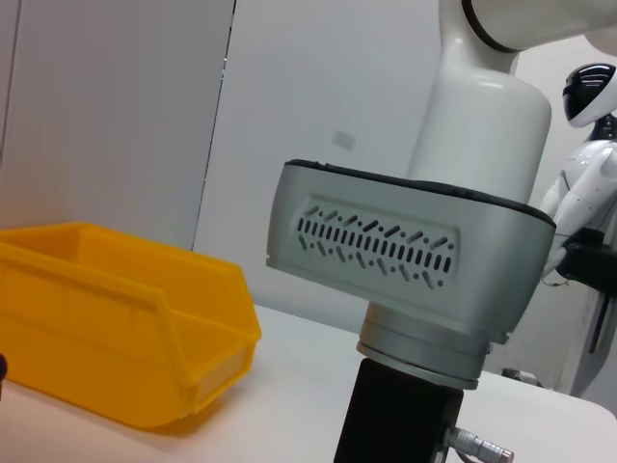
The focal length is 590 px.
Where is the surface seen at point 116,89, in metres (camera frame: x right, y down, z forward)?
(-0.197, -0.154, 0.627)

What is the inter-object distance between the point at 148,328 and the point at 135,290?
3.0 centimetres

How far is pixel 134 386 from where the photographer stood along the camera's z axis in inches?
17.90

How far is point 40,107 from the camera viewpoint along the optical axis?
0.529 metres

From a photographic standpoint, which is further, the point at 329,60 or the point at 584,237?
the point at 584,237

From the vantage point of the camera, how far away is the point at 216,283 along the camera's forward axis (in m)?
0.559

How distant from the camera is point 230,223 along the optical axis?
2.917 feet

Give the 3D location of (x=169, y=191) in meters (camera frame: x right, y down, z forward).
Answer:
(-0.179, -0.058, 0.793)

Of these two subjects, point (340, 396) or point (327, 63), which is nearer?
point (340, 396)

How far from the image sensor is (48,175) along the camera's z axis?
1.829 feet

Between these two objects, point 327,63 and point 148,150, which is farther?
point 327,63

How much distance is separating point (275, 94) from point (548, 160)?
1.773 meters

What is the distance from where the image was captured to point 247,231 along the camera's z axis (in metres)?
0.883

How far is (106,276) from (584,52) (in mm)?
2285

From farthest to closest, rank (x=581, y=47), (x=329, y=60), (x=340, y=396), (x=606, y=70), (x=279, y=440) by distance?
(x=581, y=47), (x=606, y=70), (x=329, y=60), (x=340, y=396), (x=279, y=440)

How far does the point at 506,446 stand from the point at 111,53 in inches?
21.78

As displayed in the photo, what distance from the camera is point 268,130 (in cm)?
85.8

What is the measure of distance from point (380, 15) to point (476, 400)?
512 mm

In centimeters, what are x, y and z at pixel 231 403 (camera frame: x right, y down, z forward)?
(-6.5, 15.6, 54.3)

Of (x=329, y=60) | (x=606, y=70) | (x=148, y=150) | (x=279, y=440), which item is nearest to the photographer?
(x=279, y=440)

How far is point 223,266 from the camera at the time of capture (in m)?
0.557

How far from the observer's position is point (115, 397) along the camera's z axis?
0.464 meters

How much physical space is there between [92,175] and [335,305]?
396mm
